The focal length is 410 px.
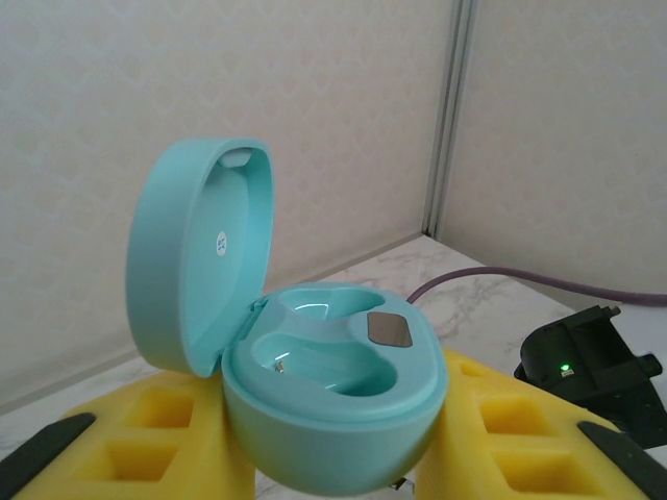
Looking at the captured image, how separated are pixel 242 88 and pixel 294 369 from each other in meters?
0.580

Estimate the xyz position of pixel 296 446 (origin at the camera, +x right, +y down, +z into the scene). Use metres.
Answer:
(-0.005, 0.028, 0.057)

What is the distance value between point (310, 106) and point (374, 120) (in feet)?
0.522

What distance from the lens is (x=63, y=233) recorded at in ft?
1.692

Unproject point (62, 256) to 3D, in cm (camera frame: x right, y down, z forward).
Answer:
(-35.3, 1.0, 52.7)

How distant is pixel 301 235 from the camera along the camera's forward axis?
78.5cm

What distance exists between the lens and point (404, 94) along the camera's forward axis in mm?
798

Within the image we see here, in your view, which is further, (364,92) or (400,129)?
(400,129)

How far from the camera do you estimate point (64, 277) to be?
53.9cm

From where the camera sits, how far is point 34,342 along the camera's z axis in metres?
0.551

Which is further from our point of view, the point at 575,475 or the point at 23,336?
the point at 23,336

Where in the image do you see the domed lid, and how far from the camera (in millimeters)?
(198, 250), 79 millimeters

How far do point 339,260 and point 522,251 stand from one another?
15.51 inches

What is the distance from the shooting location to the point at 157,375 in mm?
72

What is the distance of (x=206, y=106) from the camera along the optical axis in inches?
22.07

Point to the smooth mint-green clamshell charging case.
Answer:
(334,405)

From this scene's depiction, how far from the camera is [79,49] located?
44.6cm

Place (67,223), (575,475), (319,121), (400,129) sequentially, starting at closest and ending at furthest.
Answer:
(575,475) → (67,223) → (319,121) → (400,129)
